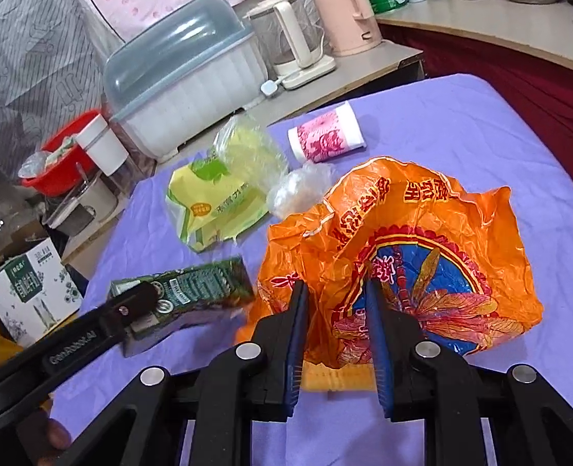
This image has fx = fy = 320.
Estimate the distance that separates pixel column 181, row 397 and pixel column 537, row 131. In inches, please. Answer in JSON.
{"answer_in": 29.0}
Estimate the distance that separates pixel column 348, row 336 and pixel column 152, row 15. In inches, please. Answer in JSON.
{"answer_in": 37.1}
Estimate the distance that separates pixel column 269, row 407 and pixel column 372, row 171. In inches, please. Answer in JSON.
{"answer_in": 3.7}
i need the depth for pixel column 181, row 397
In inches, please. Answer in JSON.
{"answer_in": 2.8}
